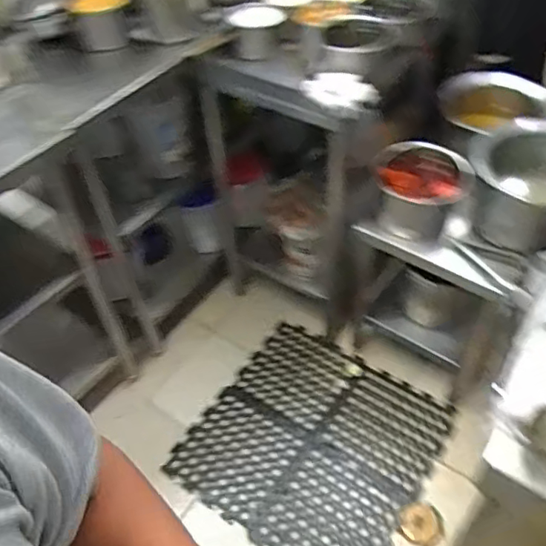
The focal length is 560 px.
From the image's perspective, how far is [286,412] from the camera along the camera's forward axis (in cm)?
155.9

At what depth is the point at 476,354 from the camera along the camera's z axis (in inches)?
57.52

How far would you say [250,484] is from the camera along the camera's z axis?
142.9cm

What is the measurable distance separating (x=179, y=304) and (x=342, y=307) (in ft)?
1.66

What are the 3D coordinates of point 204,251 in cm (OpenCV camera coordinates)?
(-21.9, -7.0, 179.2)

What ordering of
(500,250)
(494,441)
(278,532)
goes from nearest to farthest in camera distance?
(494,441), (500,250), (278,532)

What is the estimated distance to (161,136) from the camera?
1.45 m

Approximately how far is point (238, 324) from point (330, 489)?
0.57 metres

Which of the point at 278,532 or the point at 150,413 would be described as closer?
the point at 278,532

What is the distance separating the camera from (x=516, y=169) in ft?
4.31

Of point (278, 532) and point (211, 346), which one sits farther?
point (211, 346)

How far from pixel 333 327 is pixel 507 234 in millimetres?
631

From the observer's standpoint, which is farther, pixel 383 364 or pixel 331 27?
pixel 383 364

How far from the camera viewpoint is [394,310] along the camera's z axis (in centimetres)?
155.9

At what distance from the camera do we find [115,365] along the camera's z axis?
1.65 m

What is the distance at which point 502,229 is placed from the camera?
1194mm

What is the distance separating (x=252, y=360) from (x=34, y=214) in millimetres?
841

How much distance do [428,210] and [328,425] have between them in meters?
0.64

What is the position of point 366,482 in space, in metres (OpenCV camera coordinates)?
(0.234, 0.528, 1.412)

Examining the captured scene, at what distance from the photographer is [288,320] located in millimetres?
1745

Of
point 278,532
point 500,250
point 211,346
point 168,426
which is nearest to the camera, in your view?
point 500,250

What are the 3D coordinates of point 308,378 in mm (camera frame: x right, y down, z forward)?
(101, 303, 1609)

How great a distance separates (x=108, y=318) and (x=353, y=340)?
0.73m
